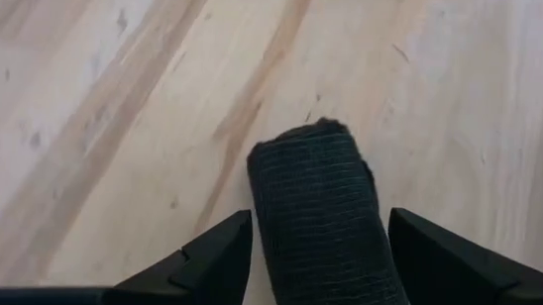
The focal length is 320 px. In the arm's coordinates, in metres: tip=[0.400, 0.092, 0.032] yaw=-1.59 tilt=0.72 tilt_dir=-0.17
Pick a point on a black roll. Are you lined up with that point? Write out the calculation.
Black roll: at (322, 235)
Where the gripper would land if lowered straight down: (319, 220)
Gap right in the picture ≈ -0.001 m
Gap up in the picture ≈ -0.006 m
Picture right, in the arm's axes = (cos(yaw), sin(yaw)) = (cos(-1.59), sin(-1.59)) = (-0.019, -1.000)
Picture up, in the arm's axes = (-sin(yaw), cos(yaw)) = (1.000, -0.019)
Move = gap right · picture right + gap up · picture up = -0.001 · (-0.019, -1.000) + (-0.006) · (1.000, -0.019) = (-0.006, 0.001) m
New position = tip + move = (0.400, 0.092) + (-0.006, 0.001) = (0.394, 0.093) m
Length of the move = √((-0.006)² + 0.001²) = 0.006 m
Lined up (within 0.02 m)? 0.006 < 0.02, so yes
